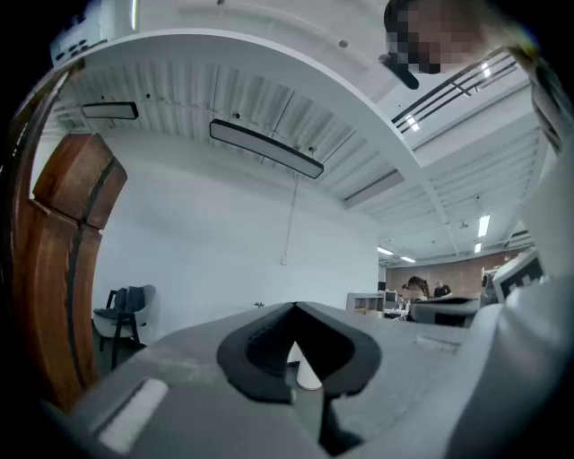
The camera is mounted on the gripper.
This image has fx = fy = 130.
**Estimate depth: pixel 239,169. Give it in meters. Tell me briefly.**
Pixel 239,169 has a depth from the camera of 1.53 meters.

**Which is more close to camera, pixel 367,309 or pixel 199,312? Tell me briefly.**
Depth-wise, of pixel 367,309 and pixel 199,312, the nearer is pixel 199,312.

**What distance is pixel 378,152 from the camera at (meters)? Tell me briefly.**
Pixel 378,152 is at a depth of 1.22 meters.

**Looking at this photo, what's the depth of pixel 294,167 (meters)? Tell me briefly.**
Judging by eye, pixel 294,167 is 1.27 meters from the camera.

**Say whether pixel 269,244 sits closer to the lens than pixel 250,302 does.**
no

